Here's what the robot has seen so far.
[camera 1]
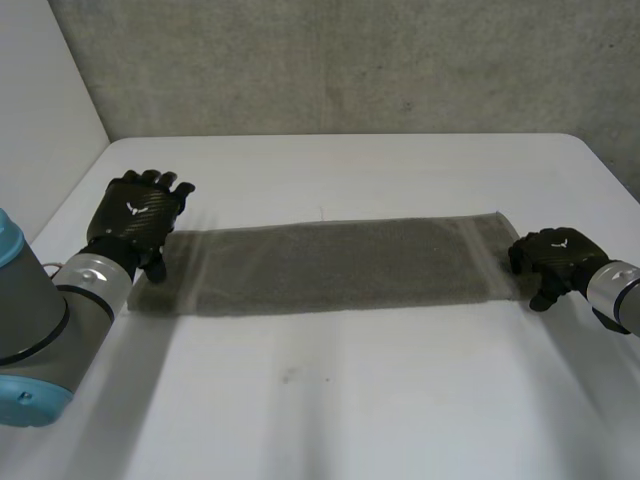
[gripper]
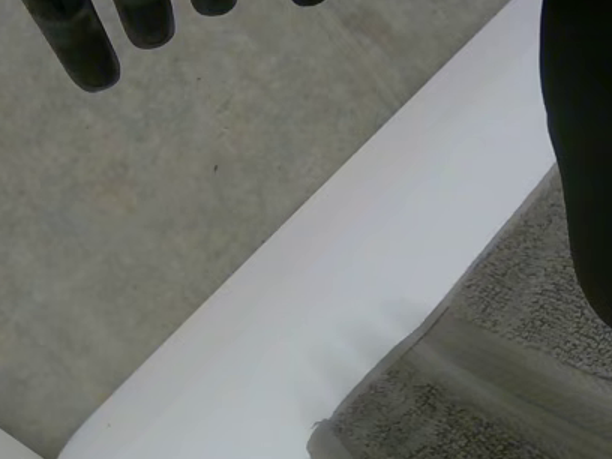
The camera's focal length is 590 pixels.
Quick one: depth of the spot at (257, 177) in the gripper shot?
67.3 cm
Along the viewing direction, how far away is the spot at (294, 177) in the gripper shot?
68.5 cm
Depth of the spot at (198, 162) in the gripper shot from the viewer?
65.3 cm
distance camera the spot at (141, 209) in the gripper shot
64.5 cm
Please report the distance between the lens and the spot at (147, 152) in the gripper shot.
63.6 cm
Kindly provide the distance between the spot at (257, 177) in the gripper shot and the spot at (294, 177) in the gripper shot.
4.4 cm
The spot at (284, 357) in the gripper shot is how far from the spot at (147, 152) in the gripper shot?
30.6 cm
